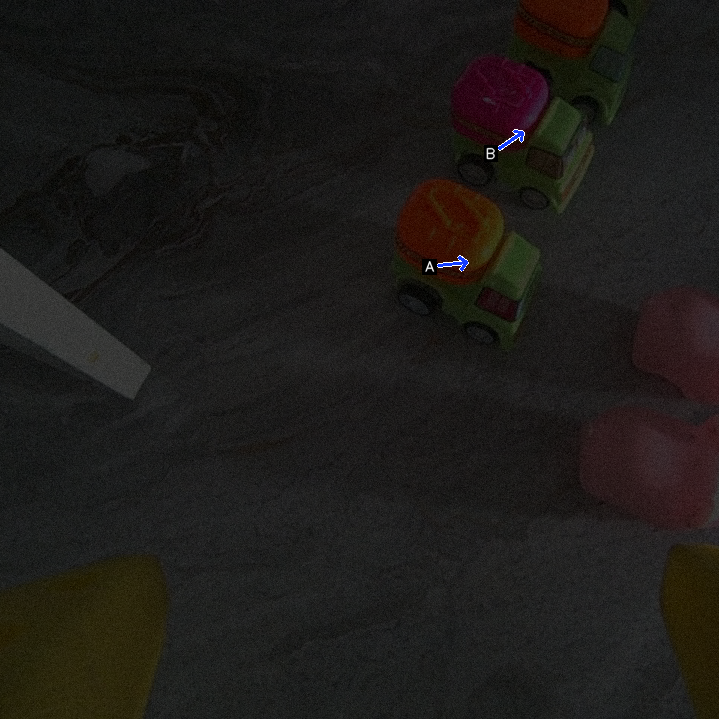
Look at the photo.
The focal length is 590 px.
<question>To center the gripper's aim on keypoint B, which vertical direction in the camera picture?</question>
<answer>up</answer>
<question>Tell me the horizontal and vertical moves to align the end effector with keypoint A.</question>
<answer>right 1.6 cm and up 2.5 cm</answer>
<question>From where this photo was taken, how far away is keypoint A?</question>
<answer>16.5 cm</answer>
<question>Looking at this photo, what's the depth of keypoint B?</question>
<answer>18.4 cm</answer>
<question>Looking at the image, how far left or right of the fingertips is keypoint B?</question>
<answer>right 3.5 cm</answer>
